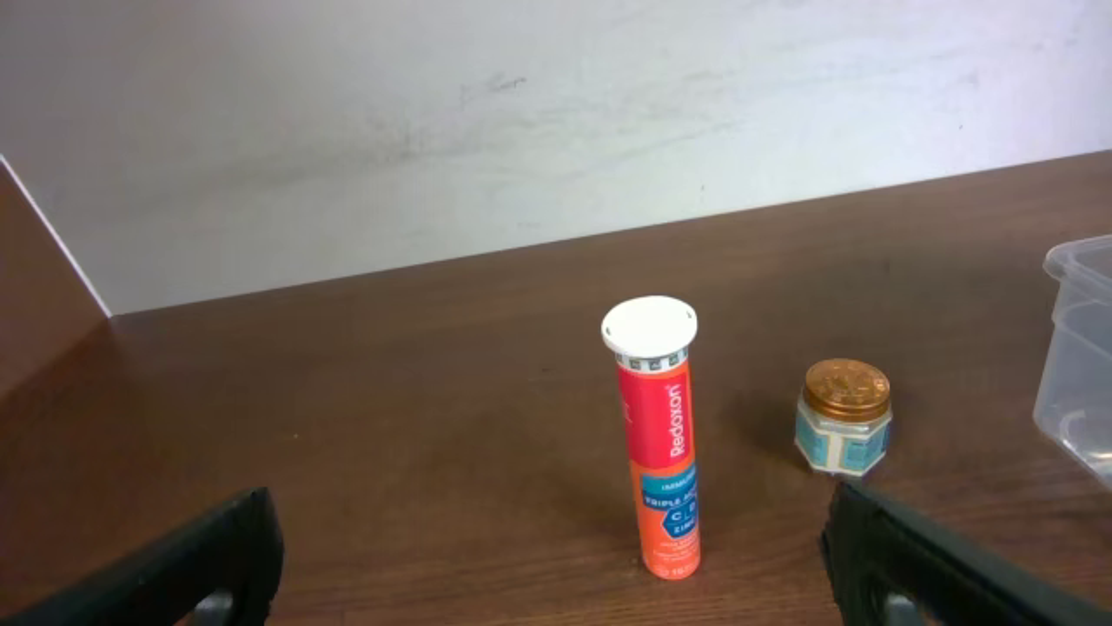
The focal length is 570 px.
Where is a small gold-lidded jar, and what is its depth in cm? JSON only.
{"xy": [843, 409], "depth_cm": 27.2}
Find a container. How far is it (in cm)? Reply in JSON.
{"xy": [650, 324], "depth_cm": 20.0}
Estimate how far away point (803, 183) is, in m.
0.61
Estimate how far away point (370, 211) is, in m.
0.62
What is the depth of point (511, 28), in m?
0.53
